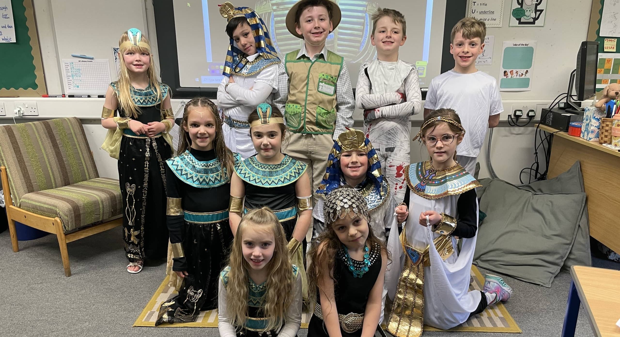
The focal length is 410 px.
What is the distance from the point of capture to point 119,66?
10.1ft

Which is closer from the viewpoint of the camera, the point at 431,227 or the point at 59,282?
the point at 431,227

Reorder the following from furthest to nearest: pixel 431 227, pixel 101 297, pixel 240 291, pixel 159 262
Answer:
pixel 159 262 > pixel 101 297 > pixel 431 227 > pixel 240 291

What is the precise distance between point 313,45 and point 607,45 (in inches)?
88.0

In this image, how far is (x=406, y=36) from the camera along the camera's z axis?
2.96m

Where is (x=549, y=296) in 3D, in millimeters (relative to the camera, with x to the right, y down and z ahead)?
(1279, 683, 2188)

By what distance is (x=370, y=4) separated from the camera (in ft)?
9.55

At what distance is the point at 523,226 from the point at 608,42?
1.56 metres

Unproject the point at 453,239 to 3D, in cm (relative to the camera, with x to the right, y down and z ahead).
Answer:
(66, 33, 189)

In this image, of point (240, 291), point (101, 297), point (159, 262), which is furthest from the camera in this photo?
point (159, 262)

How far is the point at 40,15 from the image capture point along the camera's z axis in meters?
3.08

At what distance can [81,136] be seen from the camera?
3.01 meters

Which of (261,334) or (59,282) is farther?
(59,282)

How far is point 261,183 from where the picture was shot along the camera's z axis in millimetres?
1793

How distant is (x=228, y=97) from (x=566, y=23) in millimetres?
2470

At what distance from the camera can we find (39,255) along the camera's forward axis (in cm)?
272

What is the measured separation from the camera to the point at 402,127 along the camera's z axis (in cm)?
232

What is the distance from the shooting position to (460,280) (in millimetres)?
1841

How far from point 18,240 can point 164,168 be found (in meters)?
1.34

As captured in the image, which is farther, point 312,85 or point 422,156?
point 422,156

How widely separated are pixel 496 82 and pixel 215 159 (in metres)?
1.88

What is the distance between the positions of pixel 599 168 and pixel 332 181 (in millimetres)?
1701

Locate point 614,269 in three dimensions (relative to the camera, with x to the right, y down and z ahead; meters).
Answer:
(1.86, 0.61, 2.50)
